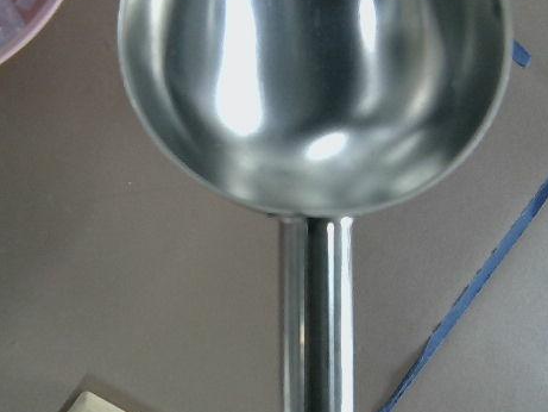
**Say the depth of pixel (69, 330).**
327 mm.

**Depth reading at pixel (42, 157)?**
308 mm.

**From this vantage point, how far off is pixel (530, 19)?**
372 mm.

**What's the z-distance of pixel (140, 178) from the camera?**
323 mm.

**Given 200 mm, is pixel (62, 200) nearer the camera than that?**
No.

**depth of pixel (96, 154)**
315 mm.

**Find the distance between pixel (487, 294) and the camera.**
397 mm.

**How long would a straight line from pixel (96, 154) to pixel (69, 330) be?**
107 mm.

